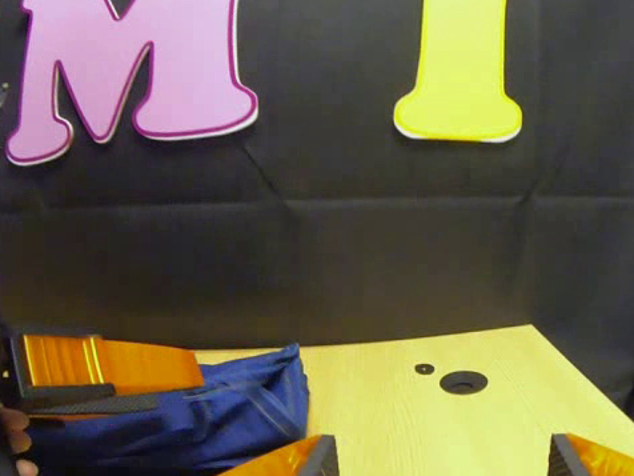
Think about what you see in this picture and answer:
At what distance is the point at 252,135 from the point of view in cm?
45.7

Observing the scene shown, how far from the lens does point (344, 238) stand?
49.6cm

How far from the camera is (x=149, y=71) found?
17.04 inches

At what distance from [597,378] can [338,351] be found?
43.8 cm

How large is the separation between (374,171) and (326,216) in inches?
3.13

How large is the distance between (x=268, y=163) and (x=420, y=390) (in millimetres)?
324

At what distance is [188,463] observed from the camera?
10.36 inches

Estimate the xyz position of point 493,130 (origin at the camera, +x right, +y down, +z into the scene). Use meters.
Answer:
(0.200, -0.147, 0.452)

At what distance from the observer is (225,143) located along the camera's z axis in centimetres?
45.9

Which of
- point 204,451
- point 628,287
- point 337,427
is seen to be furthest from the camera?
point 628,287

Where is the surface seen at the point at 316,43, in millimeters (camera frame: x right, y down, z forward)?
(-13, -243, 430)

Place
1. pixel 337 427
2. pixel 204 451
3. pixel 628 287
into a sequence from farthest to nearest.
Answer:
pixel 628 287, pixel 337 427, pixel 204 451

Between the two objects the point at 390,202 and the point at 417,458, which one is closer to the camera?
the point at 417,458

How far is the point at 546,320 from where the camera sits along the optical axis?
0.527m

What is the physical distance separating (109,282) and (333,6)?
468mm

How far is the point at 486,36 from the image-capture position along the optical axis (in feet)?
1.394

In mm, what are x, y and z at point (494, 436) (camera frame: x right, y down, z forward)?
(148, 203, 316)

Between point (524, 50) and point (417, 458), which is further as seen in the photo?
point (524, 50)

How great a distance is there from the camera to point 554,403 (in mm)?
344

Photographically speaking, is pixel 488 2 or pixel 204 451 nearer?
pixel 204 451

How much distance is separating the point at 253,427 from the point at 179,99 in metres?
0.379

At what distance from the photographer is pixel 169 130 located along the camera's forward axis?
45.2 centimetres

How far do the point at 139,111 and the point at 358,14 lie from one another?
0.904 feet
